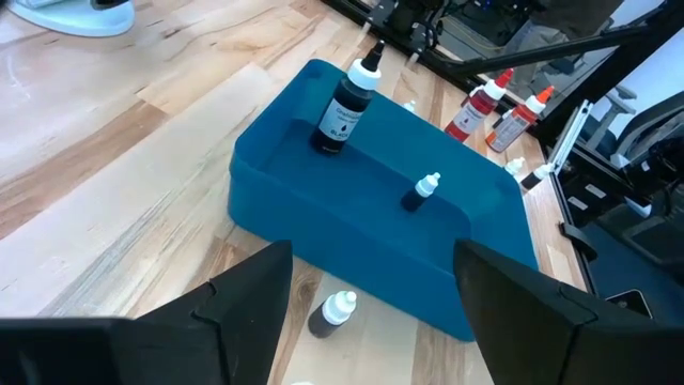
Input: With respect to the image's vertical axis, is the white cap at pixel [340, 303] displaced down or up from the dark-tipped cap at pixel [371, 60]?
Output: Down.
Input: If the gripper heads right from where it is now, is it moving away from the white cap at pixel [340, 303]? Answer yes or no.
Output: Yes.
